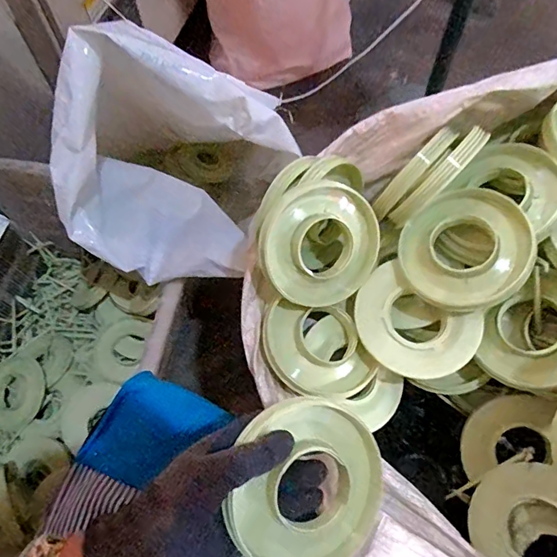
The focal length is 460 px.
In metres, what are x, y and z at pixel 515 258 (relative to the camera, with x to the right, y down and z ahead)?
(0.238, -0.020, 0.460)

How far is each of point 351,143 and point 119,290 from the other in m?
0.57

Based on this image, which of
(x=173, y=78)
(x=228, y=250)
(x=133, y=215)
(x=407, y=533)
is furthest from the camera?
(x=133, y=215)

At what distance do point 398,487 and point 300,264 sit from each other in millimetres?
249

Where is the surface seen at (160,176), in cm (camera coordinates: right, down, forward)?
(-20.7, -18.0, 80.4)

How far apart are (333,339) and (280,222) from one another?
14.3 centimetres

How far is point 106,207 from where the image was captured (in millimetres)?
736

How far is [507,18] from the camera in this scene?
90.4 centimetres

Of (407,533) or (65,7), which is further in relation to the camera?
(65,7)

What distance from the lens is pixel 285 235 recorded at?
0.47 metres

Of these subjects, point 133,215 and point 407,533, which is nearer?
point 407,533

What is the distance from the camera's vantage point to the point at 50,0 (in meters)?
0.82

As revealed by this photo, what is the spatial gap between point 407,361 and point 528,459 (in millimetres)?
175

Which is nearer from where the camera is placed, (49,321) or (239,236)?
(239,236)

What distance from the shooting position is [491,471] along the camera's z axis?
50.8cm

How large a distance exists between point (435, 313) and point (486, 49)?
732 mm

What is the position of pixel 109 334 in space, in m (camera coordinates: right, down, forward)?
(-0.317, 0.105, 0.860)

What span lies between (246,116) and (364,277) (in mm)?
259

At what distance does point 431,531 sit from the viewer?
452 mm

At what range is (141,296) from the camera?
2.742 feet

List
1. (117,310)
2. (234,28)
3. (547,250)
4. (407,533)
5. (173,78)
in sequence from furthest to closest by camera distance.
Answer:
(234,28)
(117,310)
(173,78)
(547,250)
(407,533)

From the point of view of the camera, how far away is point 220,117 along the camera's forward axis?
1.965 ft

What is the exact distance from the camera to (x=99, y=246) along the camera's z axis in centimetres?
68.1
